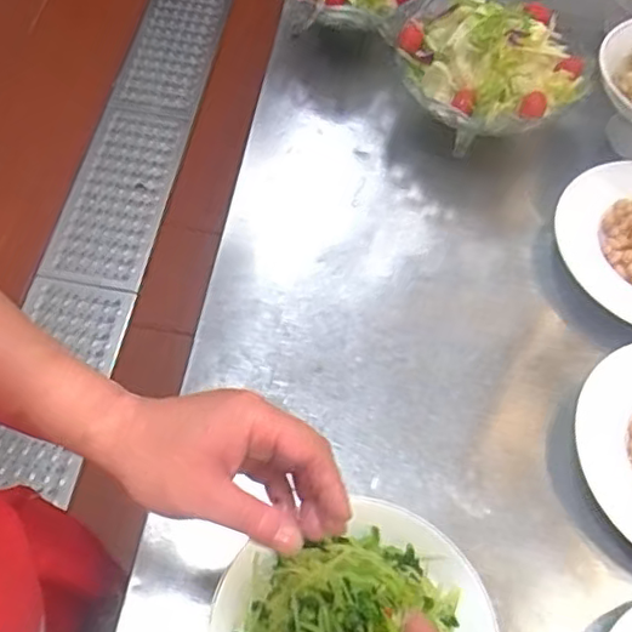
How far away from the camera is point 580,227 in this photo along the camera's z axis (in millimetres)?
802

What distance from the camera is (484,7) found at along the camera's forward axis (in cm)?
80.0

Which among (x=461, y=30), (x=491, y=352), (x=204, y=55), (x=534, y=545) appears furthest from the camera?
(x=204, y=55)

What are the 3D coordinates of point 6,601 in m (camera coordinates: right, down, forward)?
(-0.163, 0.150, 0.354)

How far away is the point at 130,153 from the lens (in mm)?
1850

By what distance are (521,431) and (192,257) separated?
1.202 m

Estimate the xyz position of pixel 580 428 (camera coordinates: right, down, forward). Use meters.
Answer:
(0.253, 0.109, 0.674)

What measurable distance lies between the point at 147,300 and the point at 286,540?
1441 millimetres

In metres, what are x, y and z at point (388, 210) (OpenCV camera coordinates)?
(0.084, -0.121, 0.816)

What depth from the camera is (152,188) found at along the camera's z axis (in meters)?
1.798

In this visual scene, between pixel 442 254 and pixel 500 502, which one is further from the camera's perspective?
pixel 442 254

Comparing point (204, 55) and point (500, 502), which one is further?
point (204, 55)

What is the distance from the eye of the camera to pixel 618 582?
23.76 inches

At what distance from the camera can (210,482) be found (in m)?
0.360

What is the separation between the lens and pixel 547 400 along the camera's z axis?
2.267 ft

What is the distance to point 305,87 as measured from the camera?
2.996 feet

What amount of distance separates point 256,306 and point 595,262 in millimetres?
372

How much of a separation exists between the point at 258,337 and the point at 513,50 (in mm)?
429

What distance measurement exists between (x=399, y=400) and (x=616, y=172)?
405mm

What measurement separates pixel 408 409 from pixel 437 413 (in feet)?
0.092

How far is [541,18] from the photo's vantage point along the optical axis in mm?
822

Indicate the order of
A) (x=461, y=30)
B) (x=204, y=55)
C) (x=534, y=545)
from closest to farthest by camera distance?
(x=534, y=545) < (x=461, y=30) < (x=204, y=55)

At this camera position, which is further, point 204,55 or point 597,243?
point 204,55
